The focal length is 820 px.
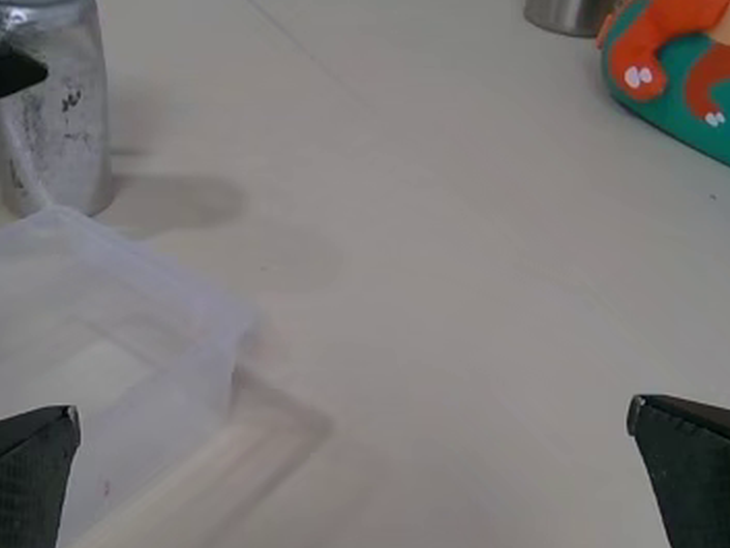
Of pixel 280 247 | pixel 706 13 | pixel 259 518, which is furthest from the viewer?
pixel 706 13

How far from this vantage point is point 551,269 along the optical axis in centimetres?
39.6

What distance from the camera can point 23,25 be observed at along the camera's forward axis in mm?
327

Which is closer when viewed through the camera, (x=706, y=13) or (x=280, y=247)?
(x=280, y=247)

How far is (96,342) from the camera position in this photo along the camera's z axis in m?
0.309

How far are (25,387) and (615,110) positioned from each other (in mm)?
425

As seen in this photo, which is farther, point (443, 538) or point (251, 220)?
point (251, 220)

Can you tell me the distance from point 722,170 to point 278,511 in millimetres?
373

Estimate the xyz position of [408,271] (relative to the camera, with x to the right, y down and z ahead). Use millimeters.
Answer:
(19, 0, 378)

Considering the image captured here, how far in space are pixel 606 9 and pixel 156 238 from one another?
449 mm

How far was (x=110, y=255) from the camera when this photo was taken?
319 mm

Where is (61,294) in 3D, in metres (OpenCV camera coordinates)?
(-0.125, 0.008, 0.328)

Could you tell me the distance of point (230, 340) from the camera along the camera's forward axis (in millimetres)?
277

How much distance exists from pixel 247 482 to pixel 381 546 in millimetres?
49

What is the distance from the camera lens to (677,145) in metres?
0.530

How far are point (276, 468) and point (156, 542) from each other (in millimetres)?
50

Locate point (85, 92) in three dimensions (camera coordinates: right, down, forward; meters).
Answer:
(-0.121, -0.079, 0.355)

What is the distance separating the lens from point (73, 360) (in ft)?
0.981

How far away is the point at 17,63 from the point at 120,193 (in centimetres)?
9.2

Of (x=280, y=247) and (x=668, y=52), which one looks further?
(x=668, y=52)

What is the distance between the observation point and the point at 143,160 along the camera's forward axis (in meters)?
0.431

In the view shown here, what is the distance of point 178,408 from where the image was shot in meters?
0.267

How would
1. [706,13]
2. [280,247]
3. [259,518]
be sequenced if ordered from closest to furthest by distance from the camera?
1. [259,518]
2. [280,247]
3. [706,13]
